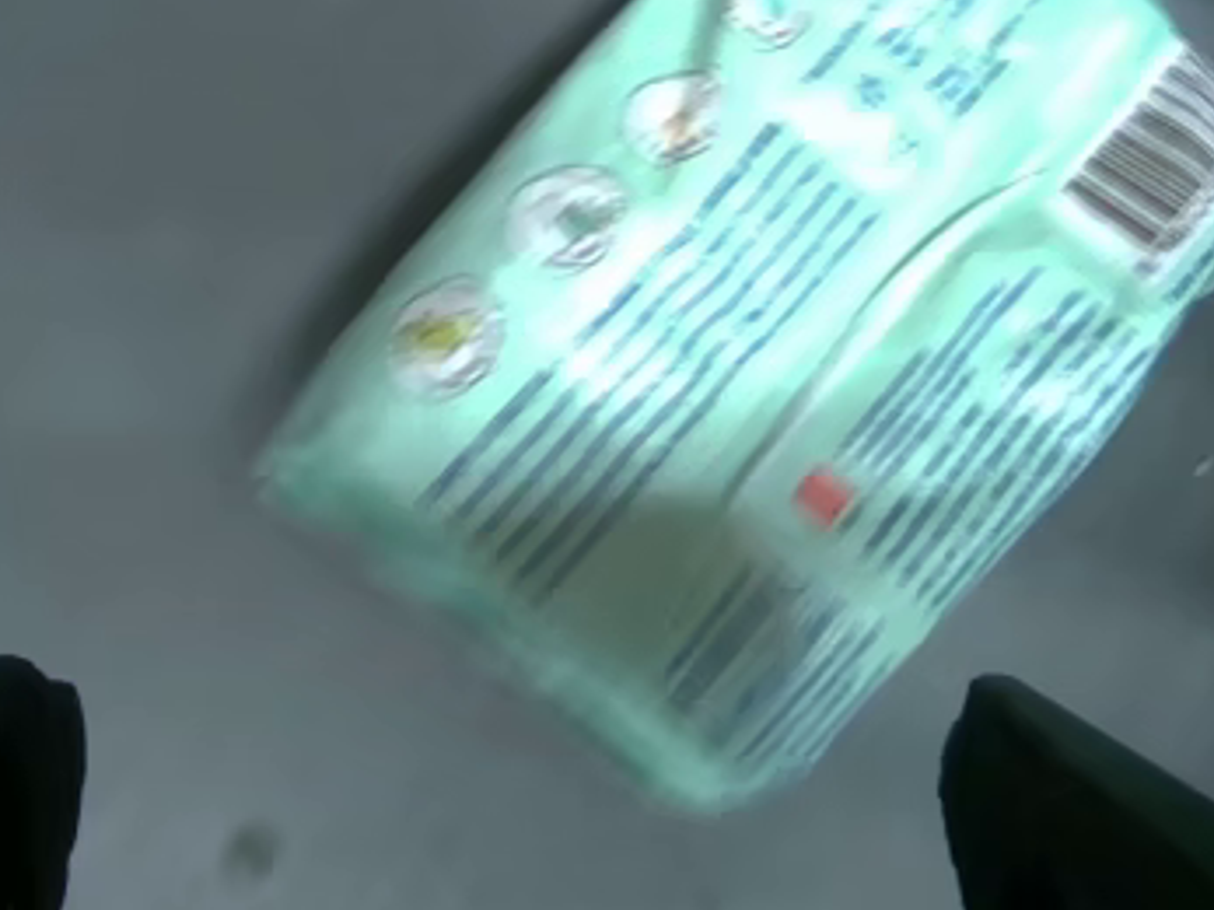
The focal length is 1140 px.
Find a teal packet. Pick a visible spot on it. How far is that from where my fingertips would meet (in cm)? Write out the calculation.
Where the fingertips would meet: pixel (490, 727), depth ≈ 9.5 cm
Teal packet: pixel (743, 362), depth ≈ 12.8 cm
Ahead = object depth - fingertip depth = 12.8 - 9.5 = 3.3 cm
Right of the fingertips ≈ 2.8 cm
Down from the fingertips ≈ -3.0 cm
Total distance = √(ahead² + right² + down²) = √(3.3² + 2.8² + (-3.0)²) = 5.3 cm
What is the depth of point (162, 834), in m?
0.15
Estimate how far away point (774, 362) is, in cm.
12.9
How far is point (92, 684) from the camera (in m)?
0.15
